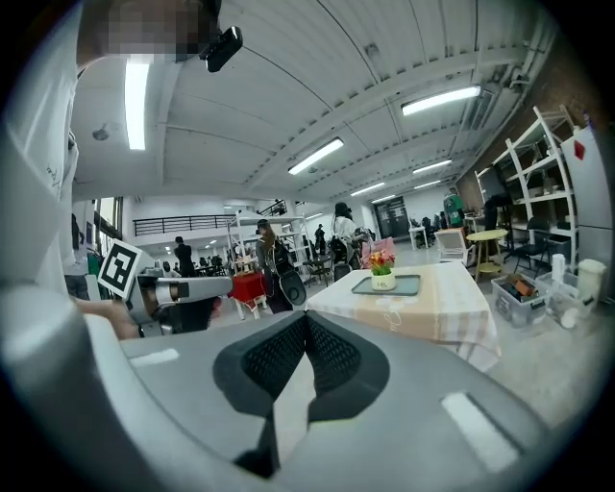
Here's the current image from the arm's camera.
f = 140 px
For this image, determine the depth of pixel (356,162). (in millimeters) 3348 mm
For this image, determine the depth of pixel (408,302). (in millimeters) 491 mm
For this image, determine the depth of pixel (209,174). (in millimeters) 2542 mm
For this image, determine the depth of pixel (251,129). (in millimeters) 1748 mm
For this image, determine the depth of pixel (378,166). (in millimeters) 3706 mm
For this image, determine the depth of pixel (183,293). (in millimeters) 131 mm
